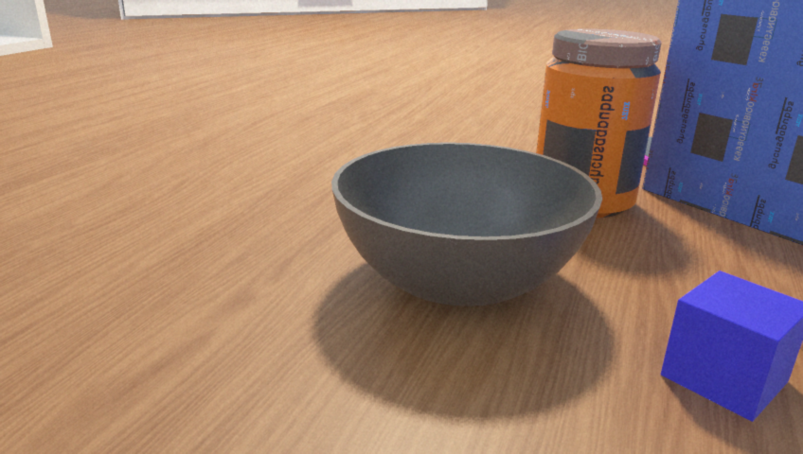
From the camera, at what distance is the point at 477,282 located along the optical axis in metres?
0.278

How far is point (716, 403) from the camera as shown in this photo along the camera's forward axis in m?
0.255

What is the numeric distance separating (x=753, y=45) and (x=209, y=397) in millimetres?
369

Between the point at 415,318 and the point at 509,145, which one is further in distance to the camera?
the point at 509,145

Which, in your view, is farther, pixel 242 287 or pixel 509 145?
pixel 509 145

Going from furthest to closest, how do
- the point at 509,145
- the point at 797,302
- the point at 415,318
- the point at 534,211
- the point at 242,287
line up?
the point at 509,145 > the point at 534,211 > the point at 242,287 > the point at 415,318 > the point at 797,302

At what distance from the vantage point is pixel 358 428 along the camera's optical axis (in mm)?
238

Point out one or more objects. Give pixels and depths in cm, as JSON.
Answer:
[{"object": "cube", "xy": [734, 342], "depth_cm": 24.2}]

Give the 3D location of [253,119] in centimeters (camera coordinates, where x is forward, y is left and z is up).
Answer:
(63.1, 14.9, 10.8)

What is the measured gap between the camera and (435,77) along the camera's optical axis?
0.841 m

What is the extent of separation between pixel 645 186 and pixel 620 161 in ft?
0.268

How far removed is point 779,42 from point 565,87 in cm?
12.6

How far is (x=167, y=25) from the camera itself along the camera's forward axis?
1.259m

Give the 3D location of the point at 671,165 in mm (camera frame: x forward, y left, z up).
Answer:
(449, -193, 44)

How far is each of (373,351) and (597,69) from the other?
0.224m

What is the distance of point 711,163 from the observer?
1.395 ft

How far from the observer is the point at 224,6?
1.384 meters

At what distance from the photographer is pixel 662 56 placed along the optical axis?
1.030m
